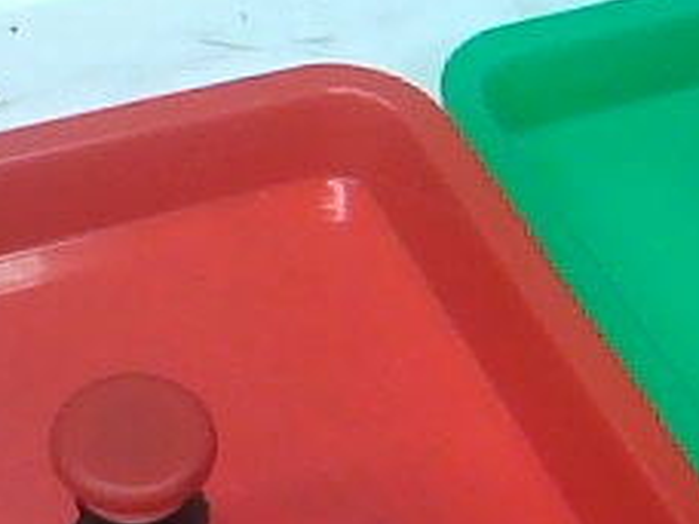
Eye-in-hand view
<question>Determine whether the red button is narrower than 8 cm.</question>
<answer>yes</answer>
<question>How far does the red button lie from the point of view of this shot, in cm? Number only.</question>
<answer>33.8</answer>
